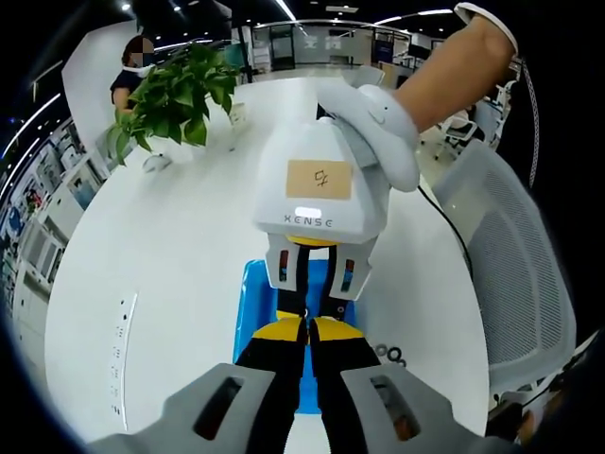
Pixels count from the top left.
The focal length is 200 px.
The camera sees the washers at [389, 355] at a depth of 0.193 m.
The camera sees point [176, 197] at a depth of 0.394 m.
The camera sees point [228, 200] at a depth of 0.372 m.
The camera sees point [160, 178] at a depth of 0.459 m.
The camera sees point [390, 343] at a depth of 0.203 m.
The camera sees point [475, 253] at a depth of 0.289 m.
